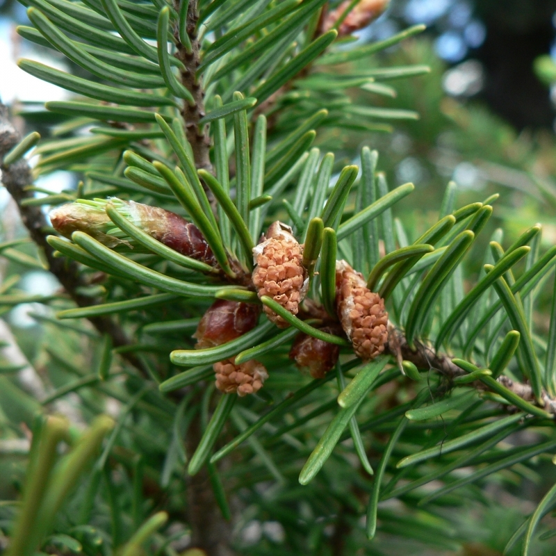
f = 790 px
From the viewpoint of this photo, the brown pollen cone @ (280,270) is 8.8 centimetres away.
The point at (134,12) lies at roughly 9.5 centimetres from the camera.
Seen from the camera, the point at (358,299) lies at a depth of 9.4 centimetres.
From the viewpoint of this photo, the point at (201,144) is 10.2 centimetres away.
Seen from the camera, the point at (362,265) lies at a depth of 10.4 centimetres.
